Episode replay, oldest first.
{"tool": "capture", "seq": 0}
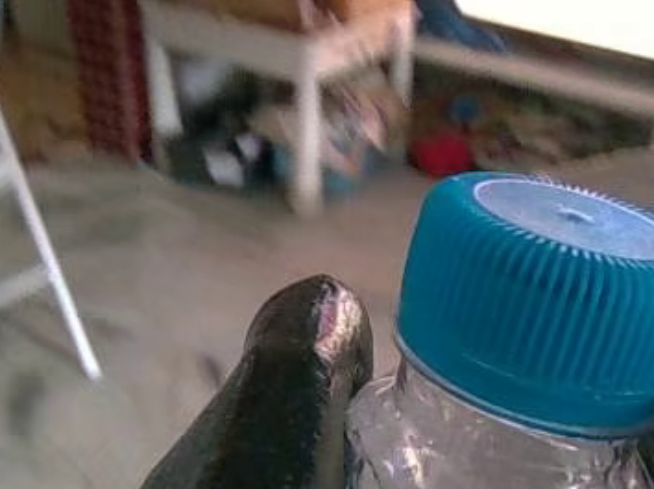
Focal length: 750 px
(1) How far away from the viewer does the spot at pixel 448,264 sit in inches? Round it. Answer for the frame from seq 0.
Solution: 3
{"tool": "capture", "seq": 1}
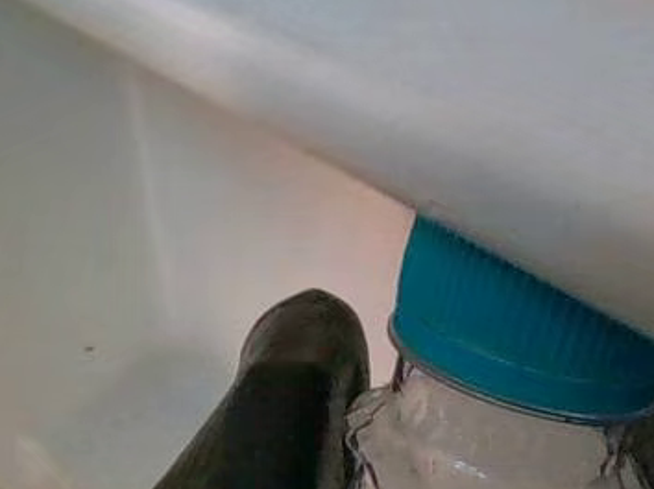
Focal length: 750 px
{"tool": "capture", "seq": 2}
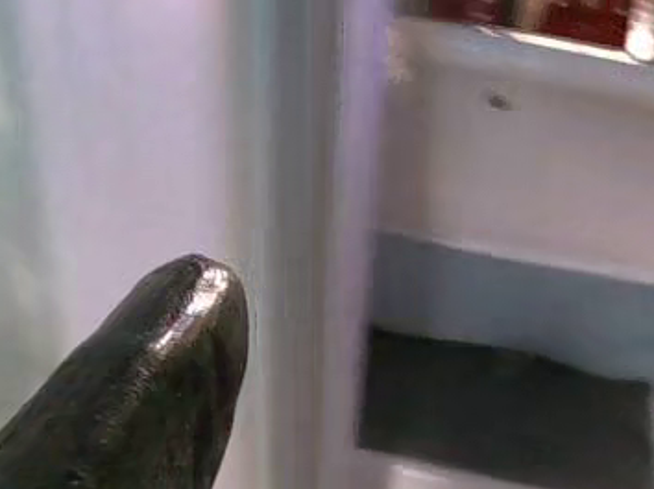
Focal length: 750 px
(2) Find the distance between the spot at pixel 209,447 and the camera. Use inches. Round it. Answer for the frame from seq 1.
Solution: 3
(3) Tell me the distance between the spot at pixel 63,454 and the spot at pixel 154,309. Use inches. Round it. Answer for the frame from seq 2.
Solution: 1
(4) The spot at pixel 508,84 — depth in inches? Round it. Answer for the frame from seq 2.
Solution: 15
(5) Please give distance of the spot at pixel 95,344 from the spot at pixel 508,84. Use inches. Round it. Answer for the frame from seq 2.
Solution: 13
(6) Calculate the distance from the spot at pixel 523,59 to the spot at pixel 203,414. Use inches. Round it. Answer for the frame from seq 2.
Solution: 13
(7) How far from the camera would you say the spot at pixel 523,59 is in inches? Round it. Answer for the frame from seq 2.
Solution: 15
